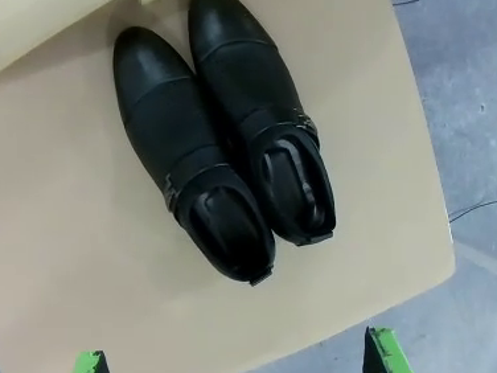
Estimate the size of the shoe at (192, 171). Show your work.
Real span ≈ 26.3 cm
Endpoints: (124, 32), (247, 281)
Apparent span = √((247 − 124)² + (281 − 32)²) = 278 px
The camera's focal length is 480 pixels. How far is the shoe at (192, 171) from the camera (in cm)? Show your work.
Distance = focal length × real span / apparent span = 480 × 26.3 / 278 = 45.4 cm
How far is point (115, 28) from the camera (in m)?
0.466
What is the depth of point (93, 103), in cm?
47.8
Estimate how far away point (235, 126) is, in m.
0.432
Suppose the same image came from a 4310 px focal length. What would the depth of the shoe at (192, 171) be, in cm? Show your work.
Distance = focal length × real span / apparent span = 4310 × 26.3 / 278 = 407.7 cm
